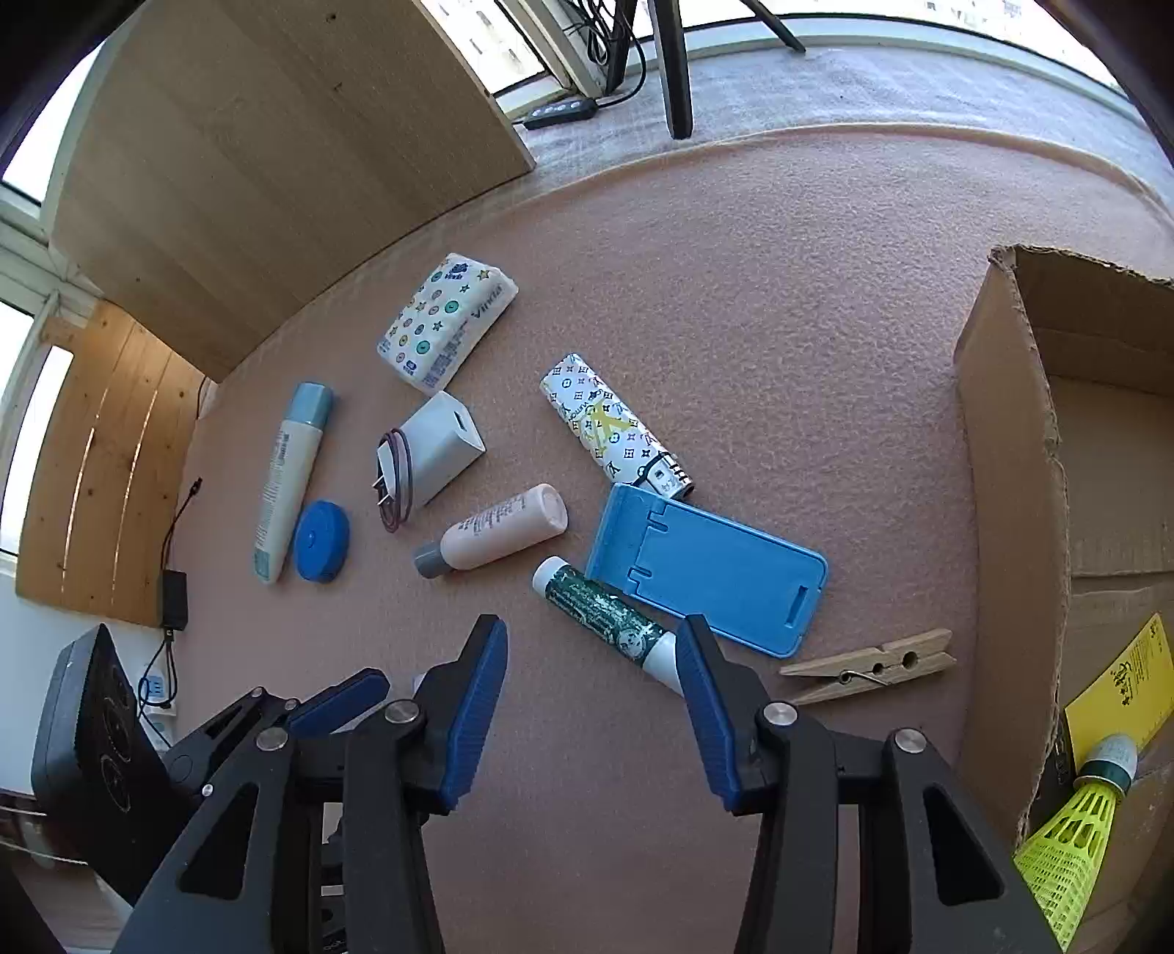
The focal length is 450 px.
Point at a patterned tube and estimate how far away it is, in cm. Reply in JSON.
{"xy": [613, 430], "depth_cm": 16.9}
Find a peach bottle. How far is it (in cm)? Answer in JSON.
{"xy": [500, 533], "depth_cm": 17.1}
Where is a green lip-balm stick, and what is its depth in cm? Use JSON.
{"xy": [617, 622], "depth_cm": 14.6}
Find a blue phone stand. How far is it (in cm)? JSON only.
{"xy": [705, 569], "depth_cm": 14.4}
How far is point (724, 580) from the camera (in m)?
0.14
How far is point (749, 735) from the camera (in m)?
0.07
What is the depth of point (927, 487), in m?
0.12
